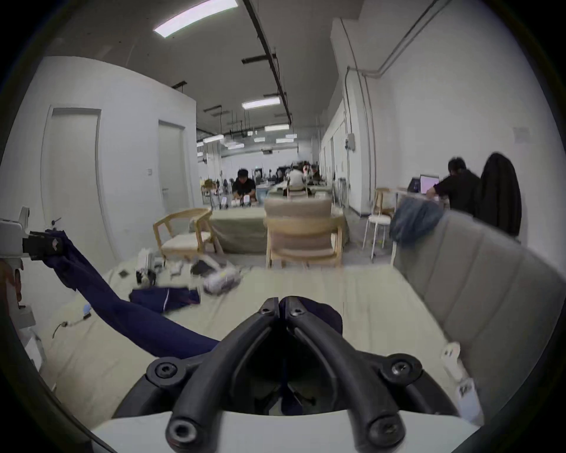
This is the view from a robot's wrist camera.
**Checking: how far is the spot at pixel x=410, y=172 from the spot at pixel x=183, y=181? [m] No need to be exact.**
about 4.3 m

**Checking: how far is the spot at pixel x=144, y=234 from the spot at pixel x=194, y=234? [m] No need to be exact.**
about 1.3 m

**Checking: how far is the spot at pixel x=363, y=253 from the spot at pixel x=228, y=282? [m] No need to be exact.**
about 1.7 m

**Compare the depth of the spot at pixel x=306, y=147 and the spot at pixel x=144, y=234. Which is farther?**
the spot at pixel x=306, y=147

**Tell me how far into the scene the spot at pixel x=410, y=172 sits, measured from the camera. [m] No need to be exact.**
about 2.2 m

